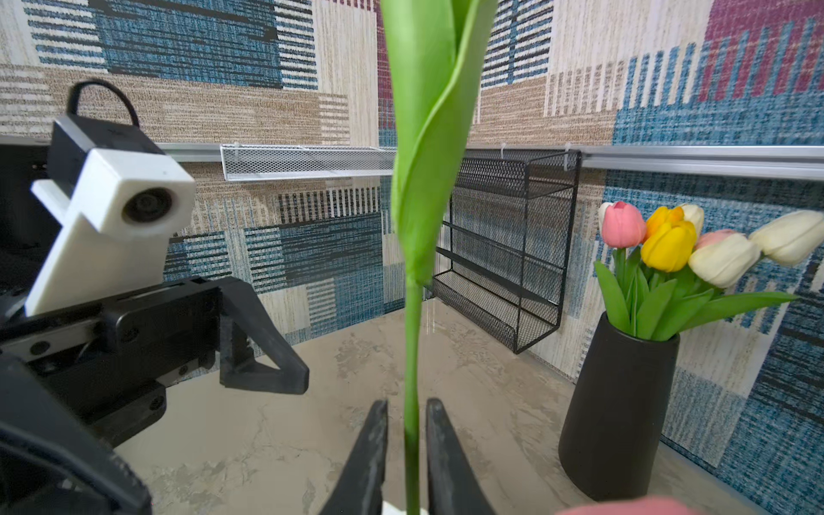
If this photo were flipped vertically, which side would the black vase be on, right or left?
right
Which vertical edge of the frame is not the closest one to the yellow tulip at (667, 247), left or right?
left
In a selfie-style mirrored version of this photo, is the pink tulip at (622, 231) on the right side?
no
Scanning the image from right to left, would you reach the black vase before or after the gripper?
before
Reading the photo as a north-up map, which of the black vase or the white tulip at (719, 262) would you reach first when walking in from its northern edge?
the white tulip
